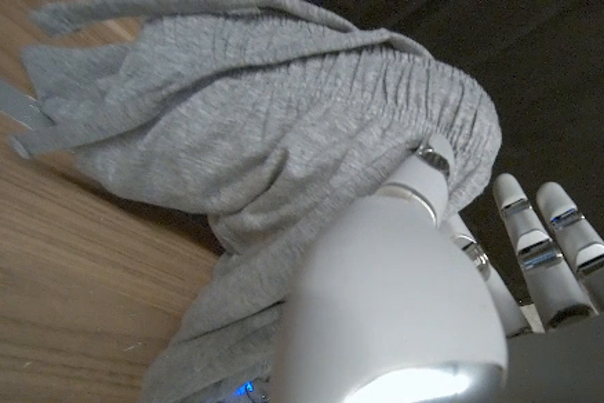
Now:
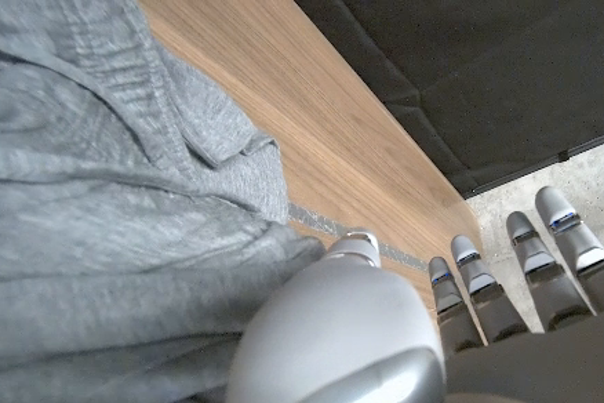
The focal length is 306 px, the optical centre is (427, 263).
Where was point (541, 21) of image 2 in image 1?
[577, 194]
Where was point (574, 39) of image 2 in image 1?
out of view
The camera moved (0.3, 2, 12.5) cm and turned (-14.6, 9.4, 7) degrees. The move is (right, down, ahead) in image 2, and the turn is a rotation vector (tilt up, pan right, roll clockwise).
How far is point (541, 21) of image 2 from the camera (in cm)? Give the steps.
Match in image 1: (577, 194)
Lens distortion: small, but non-square pixels can throw off triangulation
Estimated depth ≈ 41.6 cm
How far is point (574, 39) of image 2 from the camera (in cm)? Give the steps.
Match in image 1: out of view, so can't triangulate
Estimated depth ≈ 44.7 cm
